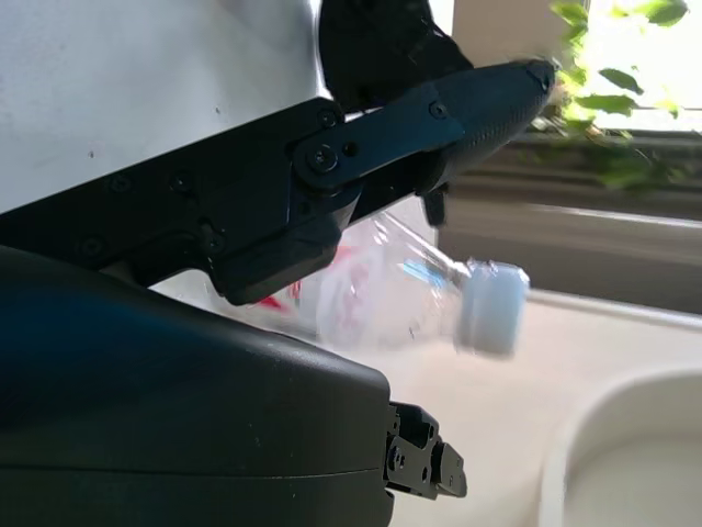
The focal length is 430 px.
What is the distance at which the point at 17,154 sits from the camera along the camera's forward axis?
153mm

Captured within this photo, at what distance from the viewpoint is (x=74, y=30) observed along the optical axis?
16.6cm

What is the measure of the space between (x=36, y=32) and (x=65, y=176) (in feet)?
0.167

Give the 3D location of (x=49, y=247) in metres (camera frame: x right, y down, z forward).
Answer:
(-0.047, -0.003, 0.065)

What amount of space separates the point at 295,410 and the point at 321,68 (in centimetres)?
30.0

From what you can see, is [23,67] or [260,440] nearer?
[260,440]

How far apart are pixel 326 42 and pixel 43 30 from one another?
17.9 cm

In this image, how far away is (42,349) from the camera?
1.86 inches

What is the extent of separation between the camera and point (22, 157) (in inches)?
6.10

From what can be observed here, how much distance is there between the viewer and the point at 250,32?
0.257 meters

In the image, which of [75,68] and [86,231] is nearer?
[86,231]

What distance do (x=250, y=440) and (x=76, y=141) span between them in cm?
16.4

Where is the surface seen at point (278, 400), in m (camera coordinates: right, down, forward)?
(-0.013, 0.021, 0.068)

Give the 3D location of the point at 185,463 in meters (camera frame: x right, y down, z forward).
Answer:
(-0.023, 0.027, 0.057)

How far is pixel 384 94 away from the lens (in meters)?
0.312

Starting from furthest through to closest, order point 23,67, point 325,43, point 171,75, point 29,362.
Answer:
point 325,43, point 171,75, point 23,67, point 29,362

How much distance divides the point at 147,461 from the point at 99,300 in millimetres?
21

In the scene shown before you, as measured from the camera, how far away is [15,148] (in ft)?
0.502

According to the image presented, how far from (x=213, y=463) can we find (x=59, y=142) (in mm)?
162

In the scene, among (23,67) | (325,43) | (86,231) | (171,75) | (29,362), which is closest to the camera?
(29,362)

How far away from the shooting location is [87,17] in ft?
0.558

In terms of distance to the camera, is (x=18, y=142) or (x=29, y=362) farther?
(x=18, y=142)

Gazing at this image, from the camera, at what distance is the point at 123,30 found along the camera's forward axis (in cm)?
18.4
